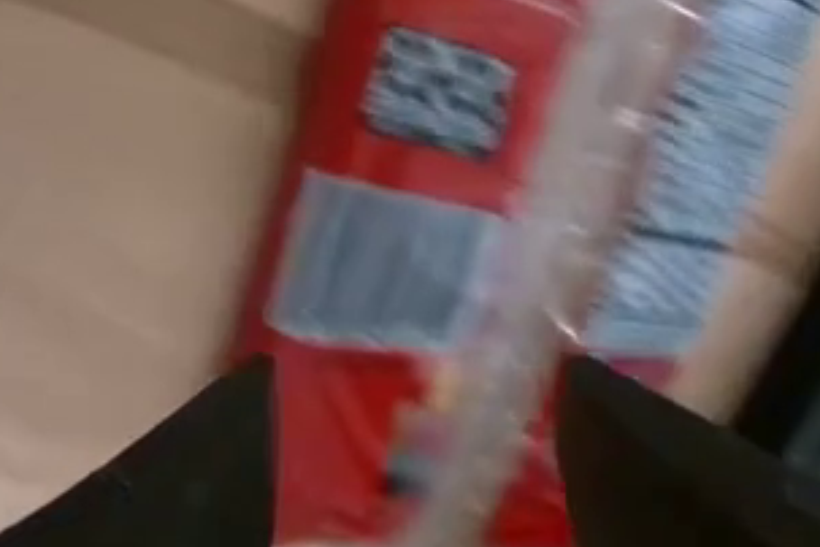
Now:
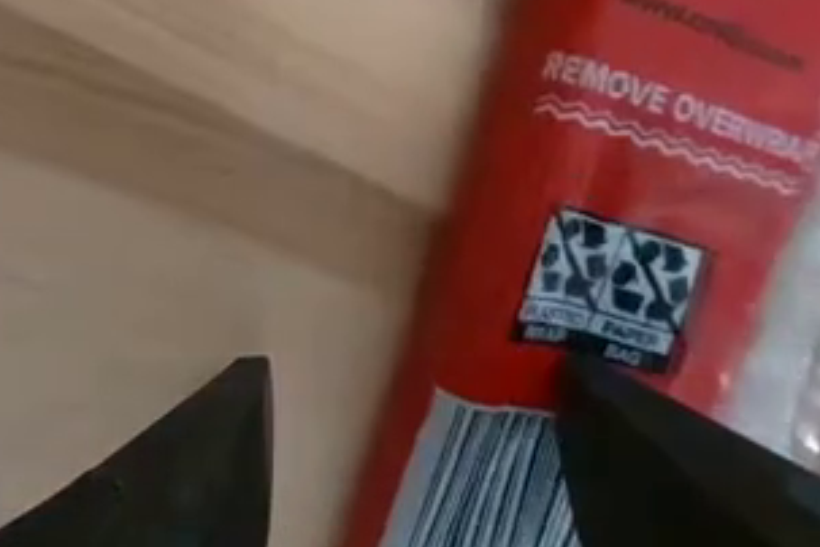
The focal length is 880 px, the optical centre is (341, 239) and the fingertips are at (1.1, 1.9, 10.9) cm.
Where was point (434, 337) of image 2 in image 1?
[310, 132]
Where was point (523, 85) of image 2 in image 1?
out of view
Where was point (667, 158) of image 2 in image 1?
out of view
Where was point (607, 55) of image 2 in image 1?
out of view
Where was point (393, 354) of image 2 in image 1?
[279, 146]
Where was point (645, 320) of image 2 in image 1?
[468, 118]
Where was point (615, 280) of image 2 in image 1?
[445, 87]
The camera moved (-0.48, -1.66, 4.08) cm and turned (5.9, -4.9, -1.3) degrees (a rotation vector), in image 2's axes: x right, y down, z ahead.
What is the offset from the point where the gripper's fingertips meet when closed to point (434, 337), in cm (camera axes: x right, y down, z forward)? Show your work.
In image 1: (310, 132)
Lens distortion: small
Corrected for the turn = (310, 132) rotated by (-5.9, 4.9, 1.3) degrees = (387, 223)
Shift in y = 223 - 337 = -114 px
Pixels from centre = 223 - 239 = -16 px
Depth = (focal length * move down - pixels from centre * move ahead) / shift = (880 * (-1.66) - (-16) * 4.08) / (-114) = (-1460.8 - (-65.28)) / (-114) = -1395.52 / (-114) = 12.2 cm
Right of the camera = (x - centre x) * depth / focal length = (434 - 341) * 12.2 / 880 = 1.3 cm
Down from the camera = (y - centre y) * depth / focal length = (337 - 239) * 12.2 / 880 = 1.4 cm
From the fingertips = (right, down, depth) - fingertips = (1.3, 1.4, 12.2) - (1.1, 1.9, 10.9) = (0.2, -0.5, 1.3) cm
Between the fingers? maybe
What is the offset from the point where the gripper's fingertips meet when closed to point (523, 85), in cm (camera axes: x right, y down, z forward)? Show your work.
In image 1: out of view, so can't triangulate
Estimated depth ≈ 11.3 cm
Right of the camera = (x - centre x) * depth / focal length = (523 - 341) * 11.3 / 880 = 2.3 cm
Down from the camera = (y - centre y) * depth / focal length = (85 - 239) * 11.3 / 880 = -2.0 cm
From the fingertips = (right, down, depth) - fingertips = (2.3, -2.0, 11.3) - (1.1, 1.9, 10.9) = (1.2, -3.9, 0.4) cm
Between the fingers? no
